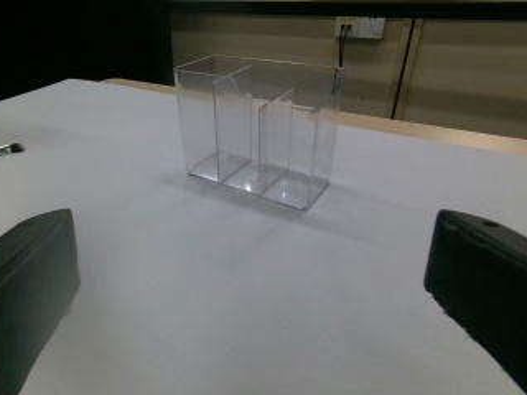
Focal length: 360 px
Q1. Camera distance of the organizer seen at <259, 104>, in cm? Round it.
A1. 26

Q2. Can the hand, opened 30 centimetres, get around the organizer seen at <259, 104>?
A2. Yep.

